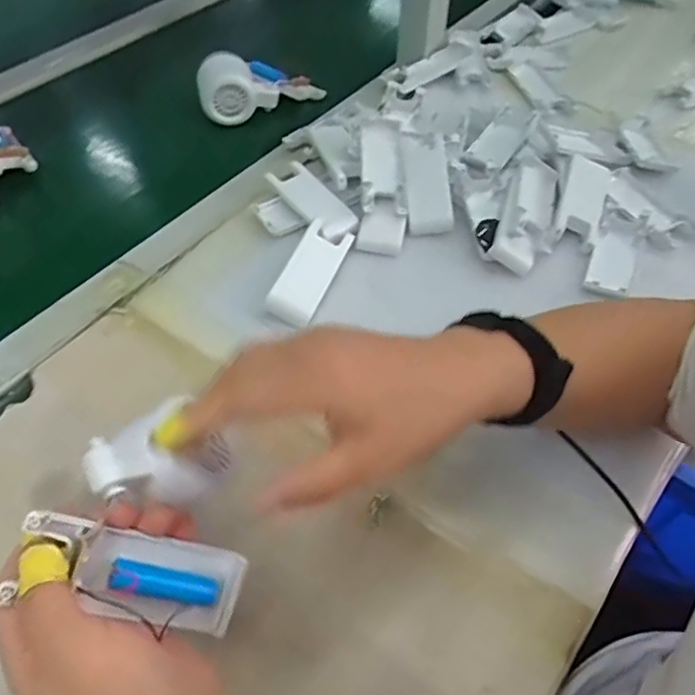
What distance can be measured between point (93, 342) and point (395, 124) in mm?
327

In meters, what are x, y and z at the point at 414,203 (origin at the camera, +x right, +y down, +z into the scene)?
(0.059, -0.126, 0.527)

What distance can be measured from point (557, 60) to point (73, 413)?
0.62 metres

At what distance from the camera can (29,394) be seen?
43.6 centimetres

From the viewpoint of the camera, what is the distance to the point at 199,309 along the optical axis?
0.48 metres

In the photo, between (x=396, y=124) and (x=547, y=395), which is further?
(x=396, y=124)

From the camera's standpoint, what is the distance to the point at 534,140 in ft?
1.90

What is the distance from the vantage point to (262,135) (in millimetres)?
673

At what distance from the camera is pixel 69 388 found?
1.449ft

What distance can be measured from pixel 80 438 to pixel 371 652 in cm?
24.1

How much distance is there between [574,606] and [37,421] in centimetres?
37.4

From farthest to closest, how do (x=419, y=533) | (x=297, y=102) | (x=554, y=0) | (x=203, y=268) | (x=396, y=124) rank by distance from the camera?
(x=554, y=0) → (x=297, y=102) → (x=396, y=124) → (x=203, y=268) → (x=419, y=533)

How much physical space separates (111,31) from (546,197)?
0.63 metres

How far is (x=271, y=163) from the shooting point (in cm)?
58.4

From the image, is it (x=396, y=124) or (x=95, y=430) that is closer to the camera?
(x=95, y=430)

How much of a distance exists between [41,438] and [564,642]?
361 millimetres

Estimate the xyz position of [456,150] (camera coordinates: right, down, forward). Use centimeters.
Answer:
(10.2, -18.5, 56.2)

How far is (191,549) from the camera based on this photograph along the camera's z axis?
0.30 metres

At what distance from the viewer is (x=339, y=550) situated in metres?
0.36

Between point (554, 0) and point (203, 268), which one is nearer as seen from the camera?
point (203, 268)

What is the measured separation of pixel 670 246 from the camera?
1.677 feet

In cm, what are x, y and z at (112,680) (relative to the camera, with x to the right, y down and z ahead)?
(-8.9, 12.7, 22.8)

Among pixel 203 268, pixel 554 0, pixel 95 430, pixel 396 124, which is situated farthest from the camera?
pixel 554 0
